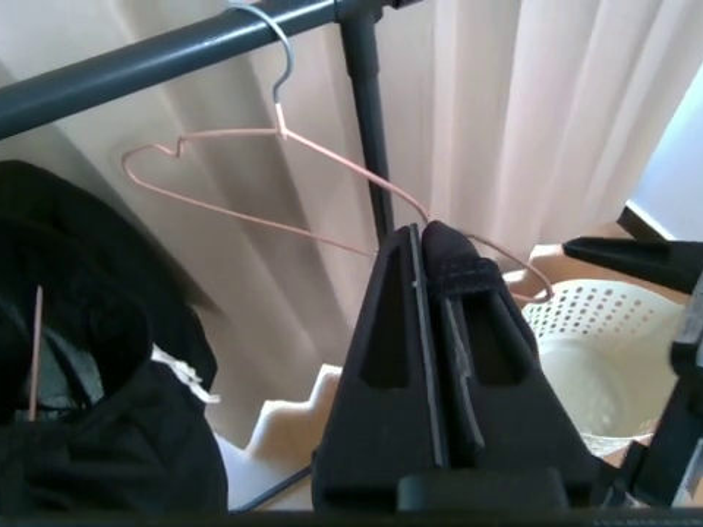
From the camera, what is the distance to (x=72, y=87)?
0.228 metres

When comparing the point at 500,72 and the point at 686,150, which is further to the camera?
the point at 686,150

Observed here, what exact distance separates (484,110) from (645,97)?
1.580ft

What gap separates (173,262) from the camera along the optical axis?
2.238 ft

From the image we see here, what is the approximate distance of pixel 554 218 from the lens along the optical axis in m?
1.228

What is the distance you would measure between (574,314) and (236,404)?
2.775ft

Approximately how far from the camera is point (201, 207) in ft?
2.125

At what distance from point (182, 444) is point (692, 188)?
4.252 feet

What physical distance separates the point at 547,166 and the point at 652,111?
316mm

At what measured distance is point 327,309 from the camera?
1006 millimetres

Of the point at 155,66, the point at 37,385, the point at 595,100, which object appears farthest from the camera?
the point at 595,100

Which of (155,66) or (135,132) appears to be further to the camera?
(135,132)

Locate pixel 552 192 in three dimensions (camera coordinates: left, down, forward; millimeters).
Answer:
(-478, -169, 1100)

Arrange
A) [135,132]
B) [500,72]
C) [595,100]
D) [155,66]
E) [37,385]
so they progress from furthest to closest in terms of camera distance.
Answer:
[595,100], [500,72], [135,132], [37,385], [155,66]

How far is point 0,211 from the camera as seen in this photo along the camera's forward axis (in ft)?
1.358

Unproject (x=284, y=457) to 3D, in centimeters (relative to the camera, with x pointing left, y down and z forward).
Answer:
(17.0, 50.2, 125.0)

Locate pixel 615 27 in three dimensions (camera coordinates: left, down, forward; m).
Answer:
(-0.436, -0.391, 0.753)

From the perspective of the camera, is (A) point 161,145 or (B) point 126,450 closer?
(B) point 126,450

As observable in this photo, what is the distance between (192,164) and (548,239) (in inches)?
40.94

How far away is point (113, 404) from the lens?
1.331 ft

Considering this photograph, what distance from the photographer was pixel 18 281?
0.429m

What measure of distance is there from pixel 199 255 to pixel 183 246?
0.033 m

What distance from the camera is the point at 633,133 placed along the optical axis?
1079 millimetres
